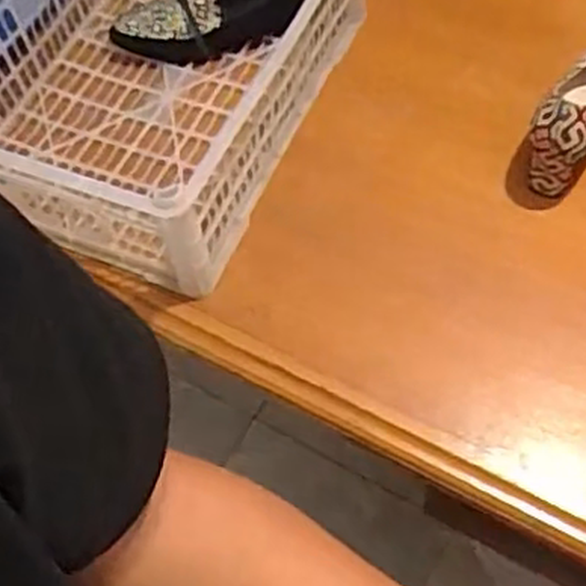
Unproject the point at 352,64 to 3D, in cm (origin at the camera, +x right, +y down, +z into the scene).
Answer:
(7.2, -27.5, 102.1)

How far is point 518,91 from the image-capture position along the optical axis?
0.92 meters

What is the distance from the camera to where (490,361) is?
0.78 meters

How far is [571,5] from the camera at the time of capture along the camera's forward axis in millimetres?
971

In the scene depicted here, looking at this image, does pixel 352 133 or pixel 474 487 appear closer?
pixel 474 487

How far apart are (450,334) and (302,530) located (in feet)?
1.27

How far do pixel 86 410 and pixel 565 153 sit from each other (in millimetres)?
591

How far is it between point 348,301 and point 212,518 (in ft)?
1.40

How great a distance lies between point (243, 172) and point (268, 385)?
212 millimetres

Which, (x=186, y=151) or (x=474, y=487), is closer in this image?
(x=474, y=487)

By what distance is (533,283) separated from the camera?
0.82 meters

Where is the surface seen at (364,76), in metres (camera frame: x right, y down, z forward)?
(0.085, -0.256, 1.000)

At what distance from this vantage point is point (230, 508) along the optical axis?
0.43m

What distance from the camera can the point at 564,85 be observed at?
912 millimetres

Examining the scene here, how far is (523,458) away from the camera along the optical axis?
2.389 ft

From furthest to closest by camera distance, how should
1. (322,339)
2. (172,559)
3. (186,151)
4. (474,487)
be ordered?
(186,151) → (322,339) → (474,487) → (172,559)

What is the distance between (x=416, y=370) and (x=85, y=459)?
1.590 ft

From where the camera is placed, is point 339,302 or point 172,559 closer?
point 172,559

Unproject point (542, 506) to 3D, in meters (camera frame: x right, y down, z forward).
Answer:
(0.209, 0.179, 0.709)

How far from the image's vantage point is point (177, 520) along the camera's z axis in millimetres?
425

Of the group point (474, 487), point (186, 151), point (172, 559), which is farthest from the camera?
point (186, 151)

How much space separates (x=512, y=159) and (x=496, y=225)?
0.246ft

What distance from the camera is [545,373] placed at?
2.513 ft
